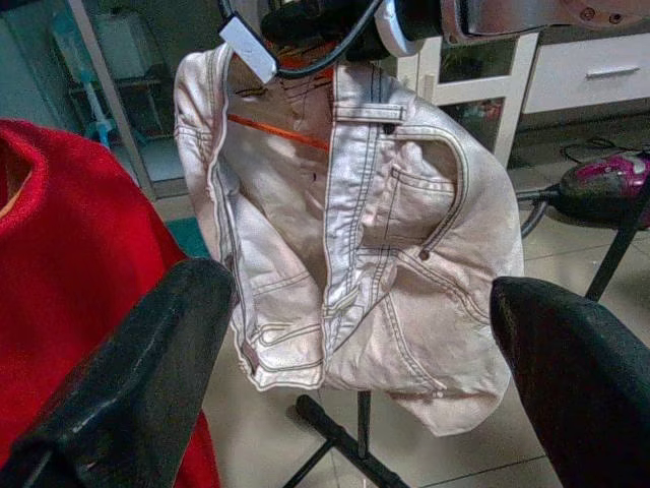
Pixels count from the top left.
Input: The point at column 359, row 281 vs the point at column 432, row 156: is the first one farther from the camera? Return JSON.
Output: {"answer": true}
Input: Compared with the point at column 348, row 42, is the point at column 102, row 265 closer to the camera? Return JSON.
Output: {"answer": false}
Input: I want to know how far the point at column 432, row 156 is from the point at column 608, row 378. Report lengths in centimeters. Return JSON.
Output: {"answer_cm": 25.2}
